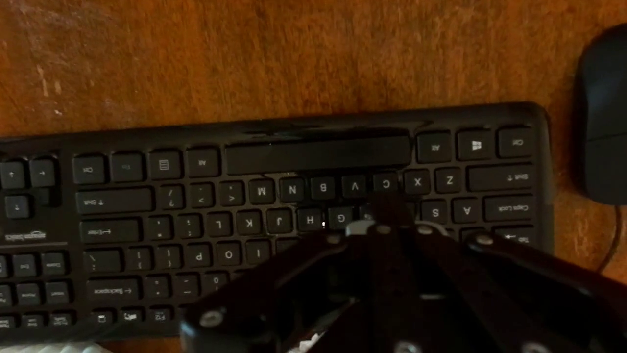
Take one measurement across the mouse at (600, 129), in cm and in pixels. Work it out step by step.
Real size ≈ 9.9 cm
Opposite edges: (600, 35), (600, 202)
Size in pixels = 202 - 35 = 167 px
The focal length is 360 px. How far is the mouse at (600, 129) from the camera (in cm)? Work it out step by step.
Depth = focal length * real size / size in pixels = 360 * 9.9 / 167 = 21.3 cm
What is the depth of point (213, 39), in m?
0.22
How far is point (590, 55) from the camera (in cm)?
21.2
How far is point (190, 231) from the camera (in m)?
0.22
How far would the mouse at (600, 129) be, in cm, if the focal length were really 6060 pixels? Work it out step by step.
Depth = focal length * real size / size in pixels = 6060 * 9.9 / 167 = 359.2 cm
